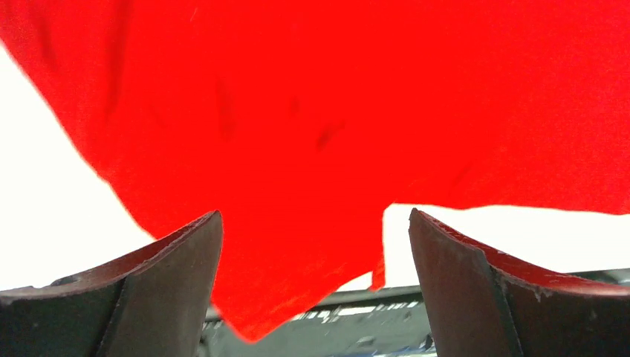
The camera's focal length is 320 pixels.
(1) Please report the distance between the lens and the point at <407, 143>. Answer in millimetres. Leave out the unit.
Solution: 238
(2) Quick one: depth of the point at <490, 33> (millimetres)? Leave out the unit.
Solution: 214
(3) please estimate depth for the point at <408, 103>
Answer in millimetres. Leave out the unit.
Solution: 225
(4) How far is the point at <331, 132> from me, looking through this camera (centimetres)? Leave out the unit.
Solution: 22.4
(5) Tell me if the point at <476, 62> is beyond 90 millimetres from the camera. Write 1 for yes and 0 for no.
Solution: 1
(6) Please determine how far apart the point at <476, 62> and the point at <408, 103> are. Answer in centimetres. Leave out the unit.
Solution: 5.4
